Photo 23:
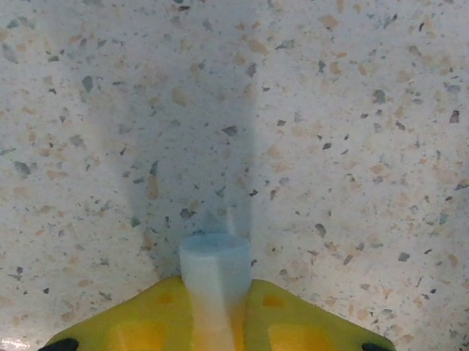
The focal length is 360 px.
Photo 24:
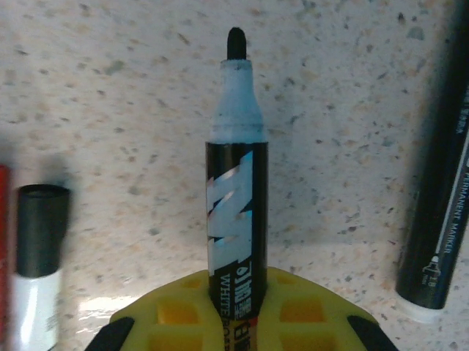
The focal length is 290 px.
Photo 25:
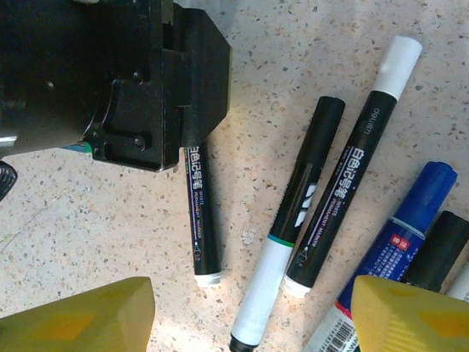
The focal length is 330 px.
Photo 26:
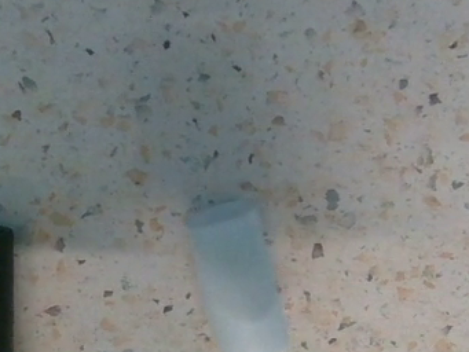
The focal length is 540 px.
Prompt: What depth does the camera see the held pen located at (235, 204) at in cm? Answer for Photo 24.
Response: 6.4 centimetres

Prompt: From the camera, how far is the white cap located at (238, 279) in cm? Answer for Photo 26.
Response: 11.7 centimetres

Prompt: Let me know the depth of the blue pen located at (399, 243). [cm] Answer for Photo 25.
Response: 15.1 centimetres

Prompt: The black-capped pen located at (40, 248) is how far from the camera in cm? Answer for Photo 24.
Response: 10.0 centimetres

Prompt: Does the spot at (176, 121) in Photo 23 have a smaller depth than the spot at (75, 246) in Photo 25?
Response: yes

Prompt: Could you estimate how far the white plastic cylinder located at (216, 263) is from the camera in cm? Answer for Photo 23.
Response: 8.1 centimetres

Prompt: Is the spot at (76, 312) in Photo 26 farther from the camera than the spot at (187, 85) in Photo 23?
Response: yes

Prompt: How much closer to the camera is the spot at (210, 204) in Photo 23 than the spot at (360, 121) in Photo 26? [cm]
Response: 2.2 centimetres

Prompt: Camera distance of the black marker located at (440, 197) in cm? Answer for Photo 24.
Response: 9.2 centimetres

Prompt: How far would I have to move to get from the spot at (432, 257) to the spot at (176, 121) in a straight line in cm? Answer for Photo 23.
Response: 8.0 centimetres

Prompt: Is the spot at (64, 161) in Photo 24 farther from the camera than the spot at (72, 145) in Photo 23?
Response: yes

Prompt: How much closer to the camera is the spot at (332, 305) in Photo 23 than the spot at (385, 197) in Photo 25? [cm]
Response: 6.9 centimetres

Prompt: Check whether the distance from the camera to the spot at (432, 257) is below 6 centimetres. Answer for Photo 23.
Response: no

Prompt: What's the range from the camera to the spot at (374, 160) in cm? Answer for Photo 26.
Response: 11.6 centimetres

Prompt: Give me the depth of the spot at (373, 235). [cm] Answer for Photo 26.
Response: 11.9 centimetres

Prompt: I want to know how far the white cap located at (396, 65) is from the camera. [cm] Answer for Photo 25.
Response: 16.3 centimetres

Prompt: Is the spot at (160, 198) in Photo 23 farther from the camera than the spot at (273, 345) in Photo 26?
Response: no

